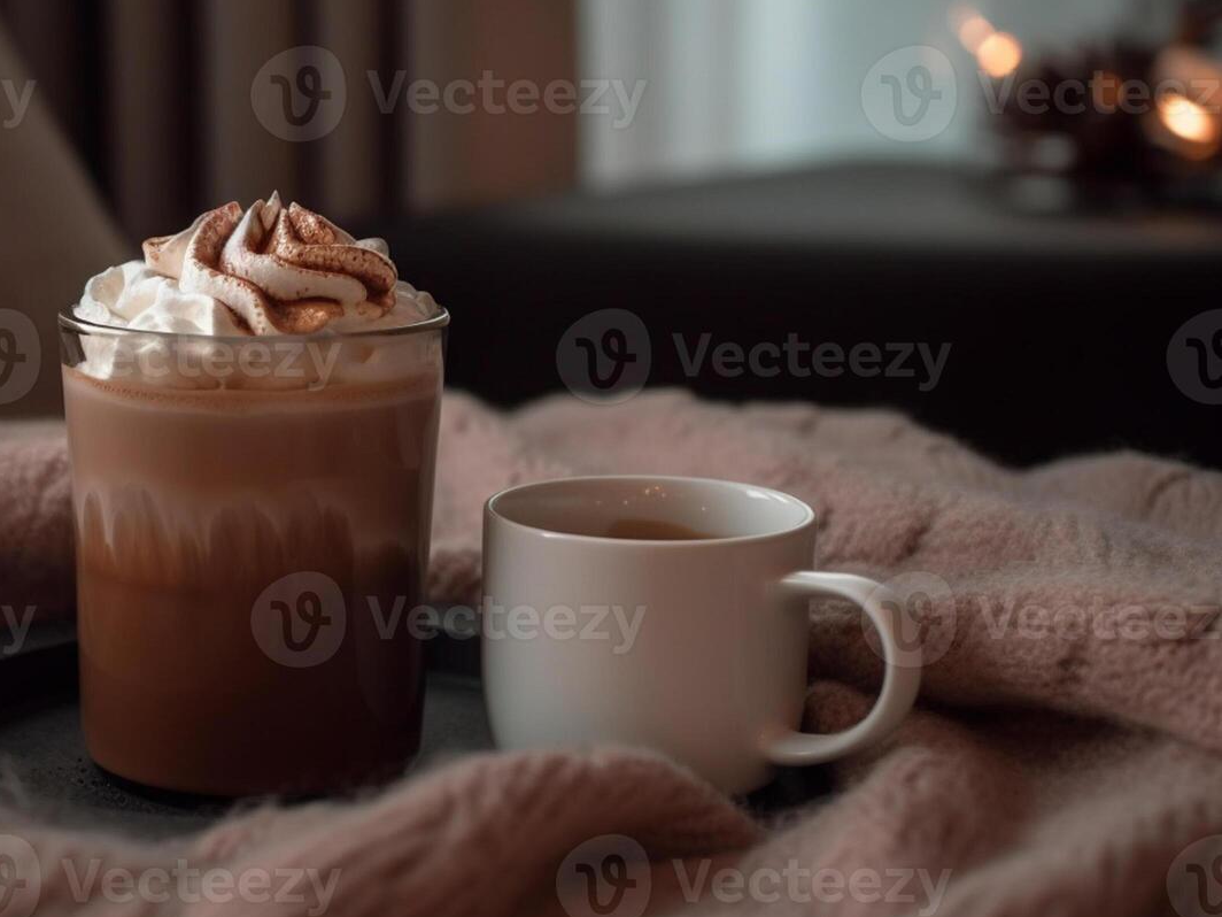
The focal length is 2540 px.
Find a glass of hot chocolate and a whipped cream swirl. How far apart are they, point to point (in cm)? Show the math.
Glass of hot chocolate: pixel (253, 503), depth ~ 59.8 cm
Whipped cream swirl: pixel (256, 278), depth ~ 59.9 cm
Offset across the image ~ 5.3 cm
Depth offset = 59.9 - 59.8 = 0.1 cm
Straight-line distance = sqrt(offset across the image**2 + depth offset**2) = sqrt(5.3**2 + 0.1**2) = 5.3 cm
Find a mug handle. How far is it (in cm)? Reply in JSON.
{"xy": [891, 678], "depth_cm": 58.5}
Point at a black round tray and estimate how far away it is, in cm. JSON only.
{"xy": [43, 740], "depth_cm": 65.8}
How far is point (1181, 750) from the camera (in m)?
0.590
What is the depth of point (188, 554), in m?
0.603
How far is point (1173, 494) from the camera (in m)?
0.742
